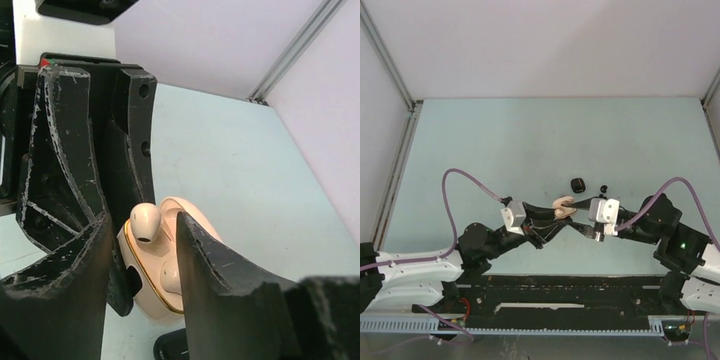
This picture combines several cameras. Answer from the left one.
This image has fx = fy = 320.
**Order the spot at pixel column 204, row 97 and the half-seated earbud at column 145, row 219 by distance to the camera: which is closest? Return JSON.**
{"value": "half-seated earbud at column 145, row 219"}

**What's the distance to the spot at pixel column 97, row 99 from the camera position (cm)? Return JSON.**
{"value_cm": 17}

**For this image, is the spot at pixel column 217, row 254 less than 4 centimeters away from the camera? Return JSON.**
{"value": false}

